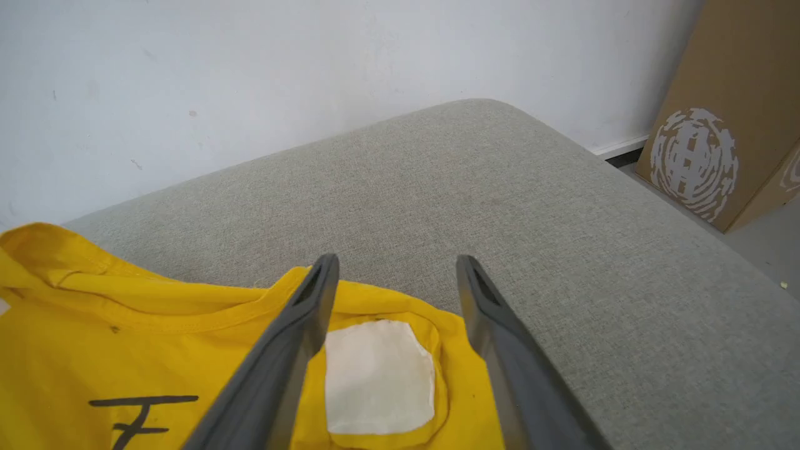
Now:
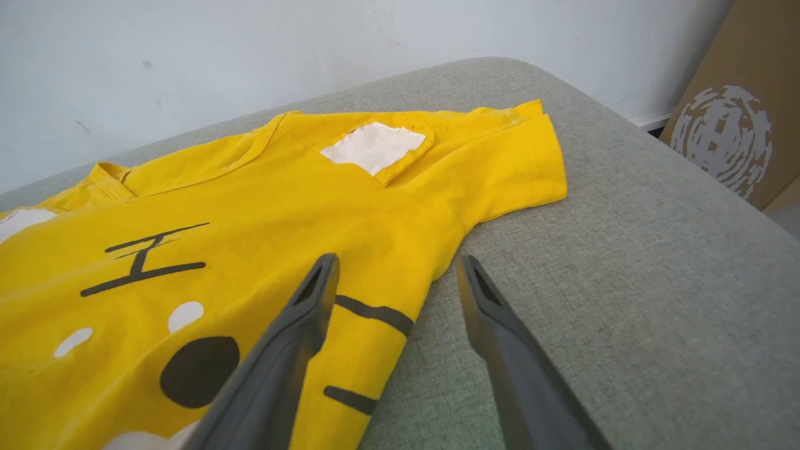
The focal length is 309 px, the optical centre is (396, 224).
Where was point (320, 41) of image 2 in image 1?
[332, 90]
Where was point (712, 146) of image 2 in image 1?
[687, 162]
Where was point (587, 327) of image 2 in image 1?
[522, 295]
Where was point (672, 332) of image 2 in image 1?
[583, 297]
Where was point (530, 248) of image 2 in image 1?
[487, 245]
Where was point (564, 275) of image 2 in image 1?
[510, 262]
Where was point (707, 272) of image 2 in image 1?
[616, 258]
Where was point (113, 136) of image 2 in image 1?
[161, 172]
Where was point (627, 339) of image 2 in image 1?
[549, 302]
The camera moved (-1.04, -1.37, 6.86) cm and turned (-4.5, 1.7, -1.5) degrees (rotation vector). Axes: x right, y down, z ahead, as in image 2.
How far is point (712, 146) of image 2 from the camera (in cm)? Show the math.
Same point in image 1: (687, 162)
Lens distortion: too large to triangulate
Depth ≈ 56.0 cm
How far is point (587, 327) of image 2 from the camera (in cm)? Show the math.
Same point in image 1: (522, 295)
Lens distortion: small
Corrected for the turn = (522, 295) rotated by (4.5, -1.7, 1.5) degrees = (508, 272)
Parallax in x = 508 - 587 = -79 px
Pixels from centre = 508 - 396 = 112 px
Depth = (focal length * move right - pixels from centre * move ahead) / parallax = (309 * (-1.04) - 112 * 6.86) / (-79) = (-321.36 - 768.32) / (-79) = -1089.68 / (-79) = 13.8 cm
